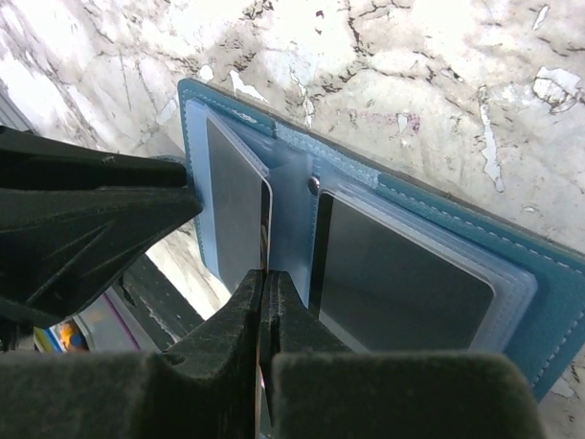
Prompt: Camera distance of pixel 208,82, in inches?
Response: 6.3 inches

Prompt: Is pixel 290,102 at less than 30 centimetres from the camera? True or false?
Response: True

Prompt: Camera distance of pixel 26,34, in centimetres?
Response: 30.5 centimetres

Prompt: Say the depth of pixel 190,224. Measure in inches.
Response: 9.0 inches

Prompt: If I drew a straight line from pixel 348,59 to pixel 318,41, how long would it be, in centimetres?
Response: 1.1 centimetres

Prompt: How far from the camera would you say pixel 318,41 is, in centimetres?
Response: 11.5 centimetres

